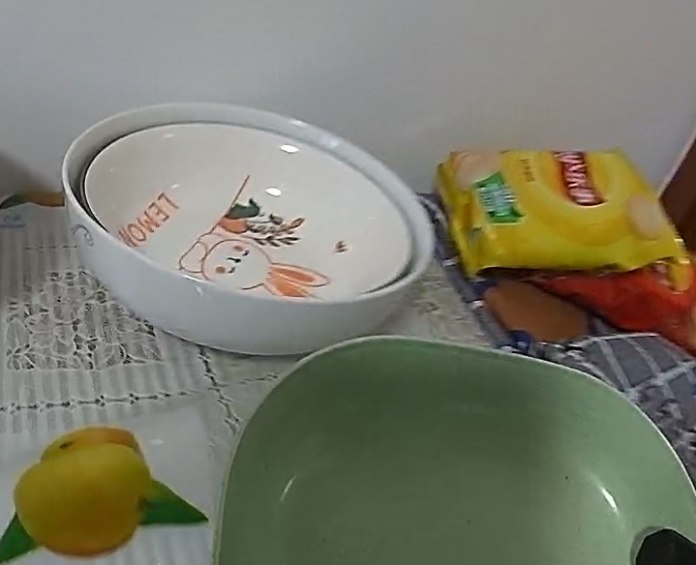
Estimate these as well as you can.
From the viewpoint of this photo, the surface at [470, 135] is 482 millimetres away.
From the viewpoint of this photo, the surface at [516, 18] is 423 millimetres away.
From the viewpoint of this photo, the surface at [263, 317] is 247 millimetres away.
